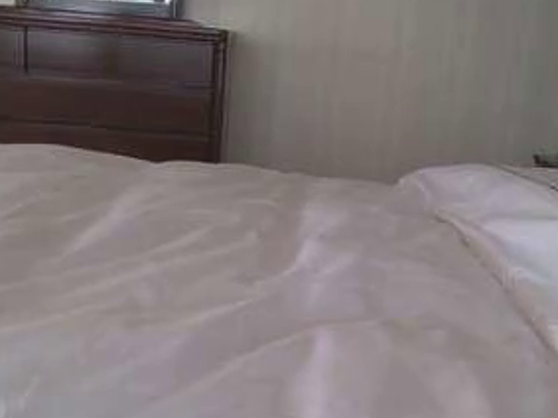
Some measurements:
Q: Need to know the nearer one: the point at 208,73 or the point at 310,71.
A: The point at 208,73.
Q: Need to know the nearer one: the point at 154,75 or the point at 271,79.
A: The point at 154,75.
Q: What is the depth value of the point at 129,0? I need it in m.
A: 3.37 metres.
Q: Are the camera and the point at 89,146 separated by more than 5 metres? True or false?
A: False.
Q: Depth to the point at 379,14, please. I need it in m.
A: 3.41 metres.
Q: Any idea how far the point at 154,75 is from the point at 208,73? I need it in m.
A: 0.20 metres.
